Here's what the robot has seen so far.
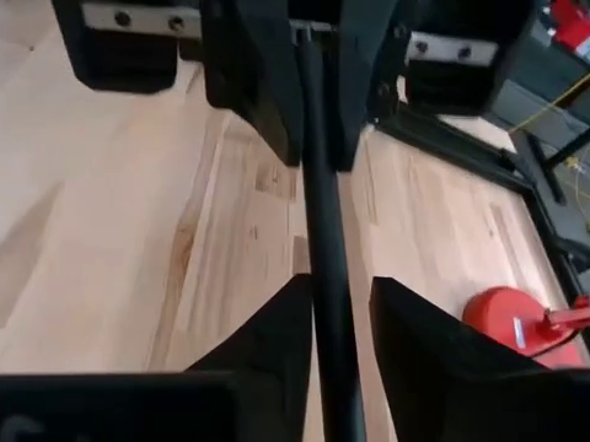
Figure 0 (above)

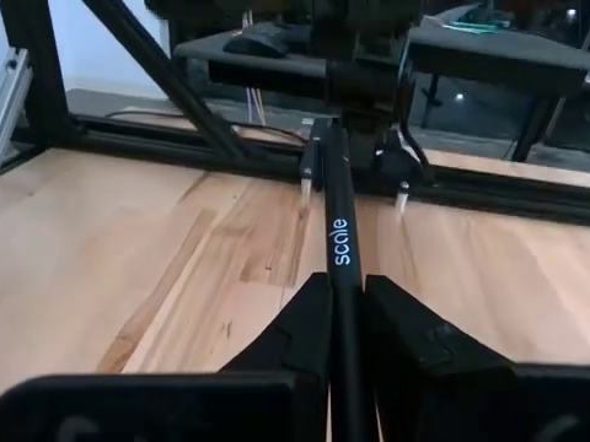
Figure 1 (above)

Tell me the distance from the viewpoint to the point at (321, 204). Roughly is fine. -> The camera sees the point at (321, 204) at a depth of 0.43 meters.
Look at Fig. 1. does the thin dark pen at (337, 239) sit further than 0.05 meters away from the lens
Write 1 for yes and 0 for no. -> 1
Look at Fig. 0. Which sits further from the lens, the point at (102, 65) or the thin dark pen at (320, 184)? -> Between the point at (102, 65) and the thin dark pen at (320, 184), the one that lies farther from the camera is the point at (102, 65).
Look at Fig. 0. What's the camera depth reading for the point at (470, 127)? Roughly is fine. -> The z-distance from the camera to the point at (470, 127) is 0.68 meters.
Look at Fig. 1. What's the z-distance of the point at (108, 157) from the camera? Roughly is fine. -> The point at (108, 157) sits 0.47 meters from the camera.
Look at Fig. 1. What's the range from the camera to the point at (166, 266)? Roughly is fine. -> From the lens, the point at (166, 266) is about 0.32 meters away.
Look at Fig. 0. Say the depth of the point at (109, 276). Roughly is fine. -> The camera is separated from the point at (109, 276) by 0.28 meters.
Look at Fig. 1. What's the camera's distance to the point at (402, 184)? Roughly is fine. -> From the lens, the point at (402, 184) is about 0.43 meters away.
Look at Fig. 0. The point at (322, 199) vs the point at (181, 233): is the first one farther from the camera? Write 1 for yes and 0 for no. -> 0
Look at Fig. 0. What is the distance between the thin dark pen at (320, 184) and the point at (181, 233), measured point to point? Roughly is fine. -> The distance from the thin dark pen at (320, 184) to the point at (181, 233) is 0.23 meters.
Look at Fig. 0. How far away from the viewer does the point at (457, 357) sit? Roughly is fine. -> Relative to the camera, the point at (457, 357) sits at a depth of 0.06 meters.
